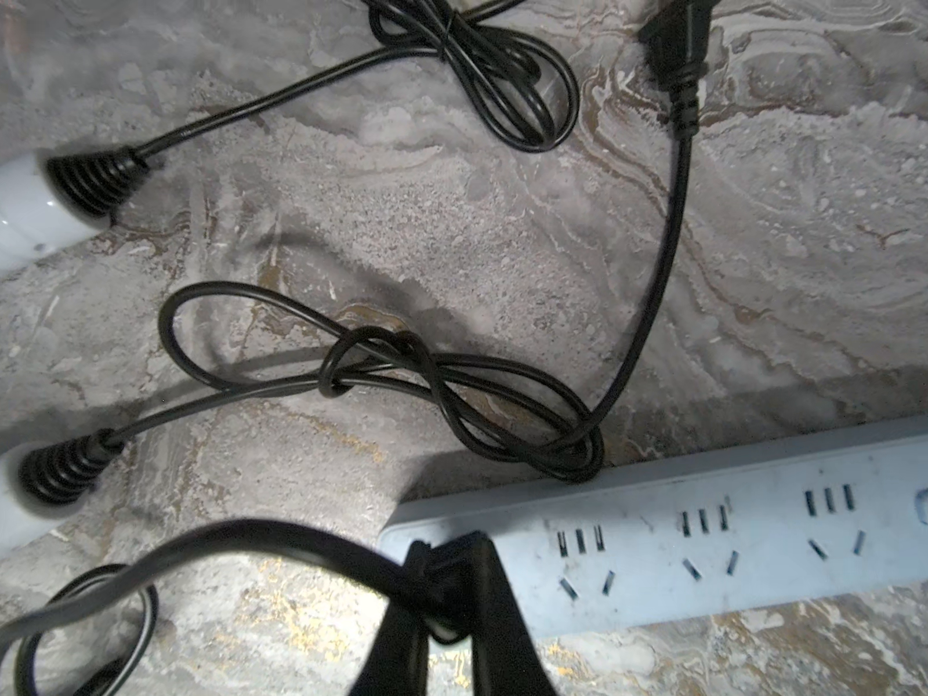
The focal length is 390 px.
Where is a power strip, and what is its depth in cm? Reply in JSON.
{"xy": [861, 508], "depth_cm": 13.2}
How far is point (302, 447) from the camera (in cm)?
17.0
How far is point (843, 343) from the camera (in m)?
0.163
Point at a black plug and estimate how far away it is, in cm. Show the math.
Pixel: (675, 32)
Edges: (648, 62), (707, 71)
Span in the image = sqrt((707 - 648)**2 + (71 - 62)**2) = 60 px
Actual span ~ 2.4 cm
Depth = focal length * actual span / span in the image = 390 * 2.4 / 60 = 15.6 cm
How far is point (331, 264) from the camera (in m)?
0.174
